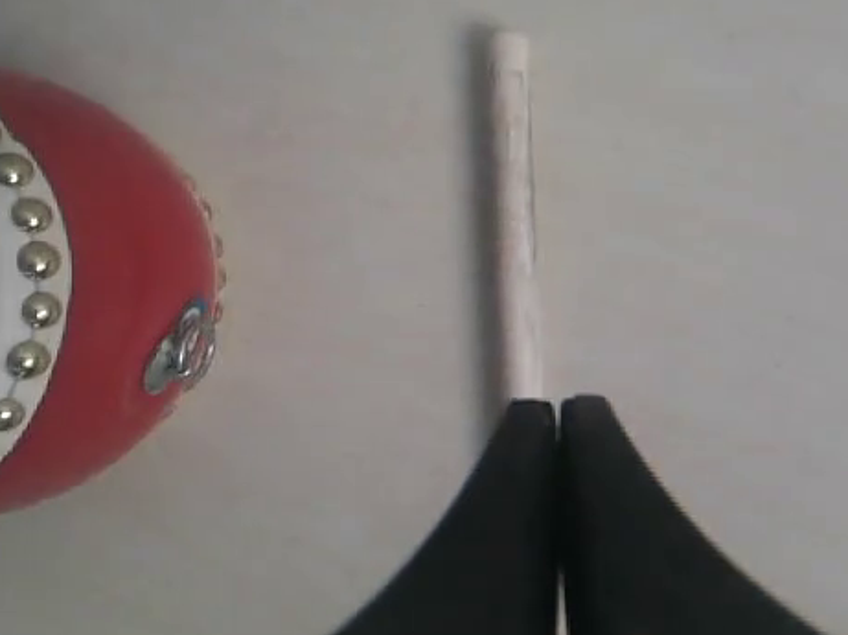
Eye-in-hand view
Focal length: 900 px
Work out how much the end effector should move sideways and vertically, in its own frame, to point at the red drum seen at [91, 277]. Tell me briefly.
Move the gripper 11.9 cm left and 2.6 cm down.
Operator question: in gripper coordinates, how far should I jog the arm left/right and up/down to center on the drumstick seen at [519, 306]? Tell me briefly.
Go 0.8 cm left and 6.6 cm down.
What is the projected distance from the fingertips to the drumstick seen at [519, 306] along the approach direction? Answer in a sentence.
Moving straight along its axis, the tool tip reaches the level of the drumstick seen at [519, 306] after 18.2 cm.
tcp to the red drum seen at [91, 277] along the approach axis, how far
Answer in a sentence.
Along the gripper's pointing direction, the red drum seen at [91, 277] lies ahead of the fingertips by 11.9 cm.
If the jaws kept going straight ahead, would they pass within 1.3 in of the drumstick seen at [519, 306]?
No
